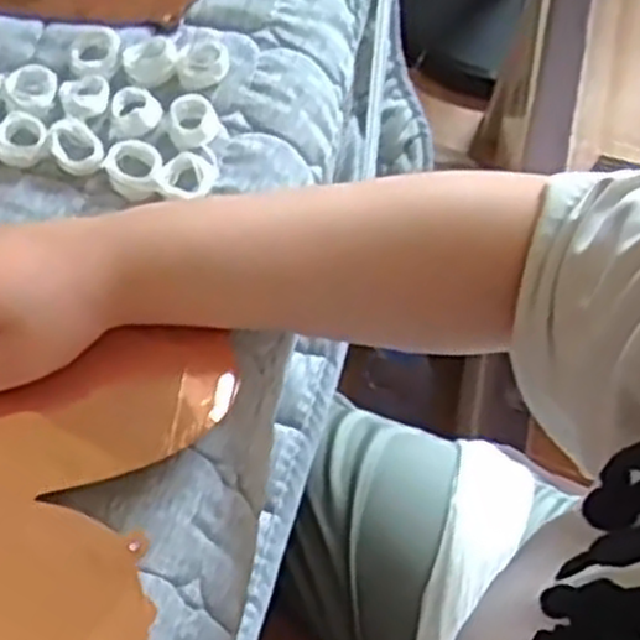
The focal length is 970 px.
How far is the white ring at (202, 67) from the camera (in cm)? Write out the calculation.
Edges: (202, 38), (202, 90)
True span ≈ 2.9 cm
Apparent span = 90 - 38 = 52 px
Distance from the camera = focal length * true span / apparent span = 970 * 2.9 / 52 = 54.1 cm
